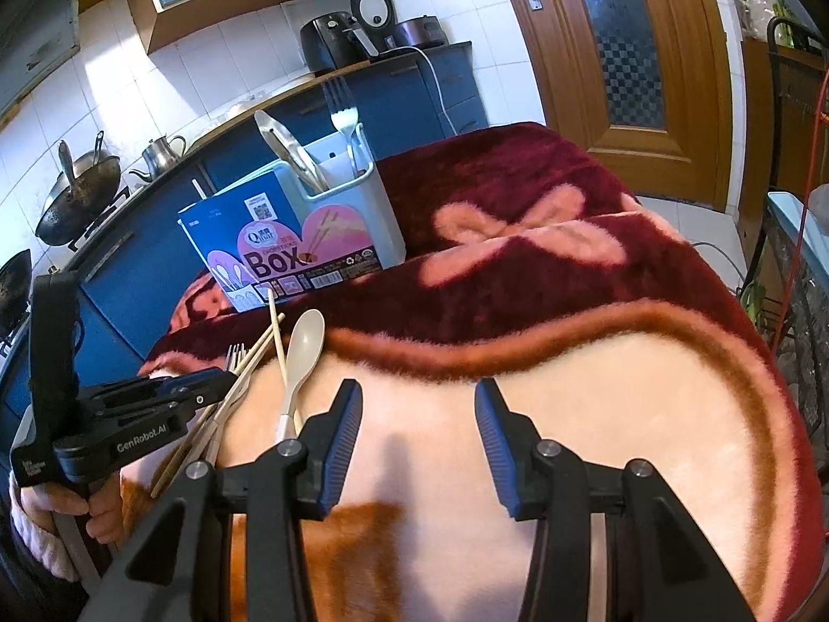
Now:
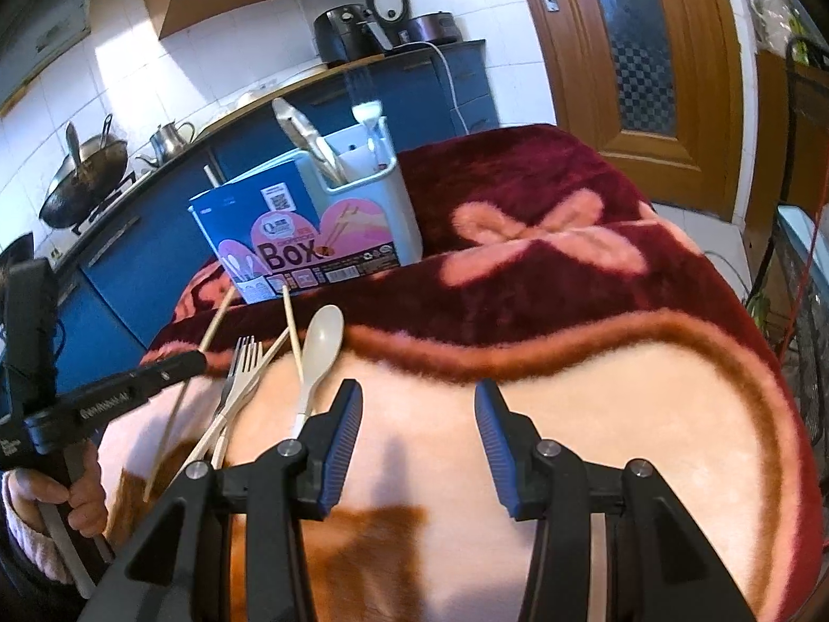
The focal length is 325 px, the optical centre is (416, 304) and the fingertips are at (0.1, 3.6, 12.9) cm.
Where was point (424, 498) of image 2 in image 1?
[408, 496]
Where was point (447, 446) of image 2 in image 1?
[427, 444]
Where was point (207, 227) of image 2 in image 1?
[196, 239]
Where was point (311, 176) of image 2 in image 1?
[291, 185]
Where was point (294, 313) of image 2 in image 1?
[279, 319]
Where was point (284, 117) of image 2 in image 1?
[266, 129]
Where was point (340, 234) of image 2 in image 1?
[322, 240]
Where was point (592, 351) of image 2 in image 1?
[569, 344]
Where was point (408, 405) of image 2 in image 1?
[389, 404]
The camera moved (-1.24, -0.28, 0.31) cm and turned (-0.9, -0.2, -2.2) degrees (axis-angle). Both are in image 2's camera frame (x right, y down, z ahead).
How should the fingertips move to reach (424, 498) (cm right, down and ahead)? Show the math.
Same point in image 1: (408, 496)
Lens distortion: too large to triangulate
Depth ≈ 12.0 cm
Right of the camera ≈ 0.3 cm
Down from the camera ≈ 8.2 cm
From the fingertips = (right, down, depth) - fingertips = (0.3, 8.2, 12.0) - (0.1, 3.6, 12.9) = (0.2, 4.6, -0.9) cm
Is that point where the fingertips would close? no
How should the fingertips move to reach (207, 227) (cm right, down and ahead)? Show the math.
Same point in image 1: (196, 239)
Lens distortion: too large to triangulate
Depth ≈ 23.8 cm
Right of the camera ≈ -18.5 cm
Down from the camera ≈ -6.8 cm
From the fingertips = (right, down, depth) - fingertips = (-18.5, -6.8, 23.8) - (0.1, 3.6, 12.9) = (-18.6, -10.4, 10.9) cm
Is that point where the fingertips would close? no
